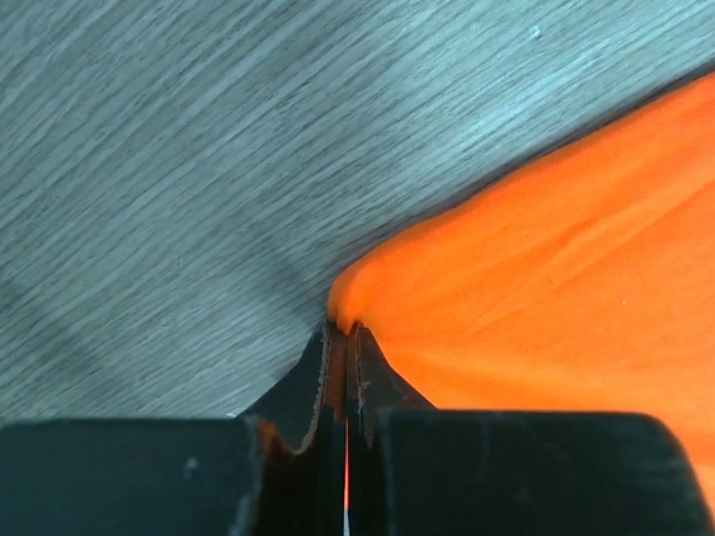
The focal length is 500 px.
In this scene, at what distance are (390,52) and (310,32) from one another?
19mm

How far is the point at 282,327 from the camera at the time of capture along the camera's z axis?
15.3cm

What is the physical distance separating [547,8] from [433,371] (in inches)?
4.04

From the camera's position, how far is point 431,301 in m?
0.144

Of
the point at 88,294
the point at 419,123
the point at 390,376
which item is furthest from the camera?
the point at 88,294

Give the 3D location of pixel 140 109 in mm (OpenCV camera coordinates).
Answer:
(-53, -39, 121)

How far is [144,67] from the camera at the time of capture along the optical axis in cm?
11.7

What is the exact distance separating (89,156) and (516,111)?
10.8 centimetres

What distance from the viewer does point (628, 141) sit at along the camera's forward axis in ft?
0.398

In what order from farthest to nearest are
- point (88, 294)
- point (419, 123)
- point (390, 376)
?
point (88, 294) > point (419, 123) > point (390, 376)

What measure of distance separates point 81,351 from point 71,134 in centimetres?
7.1

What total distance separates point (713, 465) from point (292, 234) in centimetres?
17.3

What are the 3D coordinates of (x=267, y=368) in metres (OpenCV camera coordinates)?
(-0.029, 0.033, 0.161)

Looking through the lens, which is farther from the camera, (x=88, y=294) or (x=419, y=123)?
(x=88, y=294)

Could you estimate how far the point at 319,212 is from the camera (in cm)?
13.5

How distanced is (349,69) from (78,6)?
0.204 ft

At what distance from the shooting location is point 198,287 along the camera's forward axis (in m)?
0.146

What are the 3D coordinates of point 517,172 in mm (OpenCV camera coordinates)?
(41, -25, 128)

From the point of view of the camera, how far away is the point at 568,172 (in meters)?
0.125

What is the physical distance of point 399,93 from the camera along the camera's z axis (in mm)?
119

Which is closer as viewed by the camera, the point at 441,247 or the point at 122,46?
the point at 122,46

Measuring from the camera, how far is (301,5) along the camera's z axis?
110mm
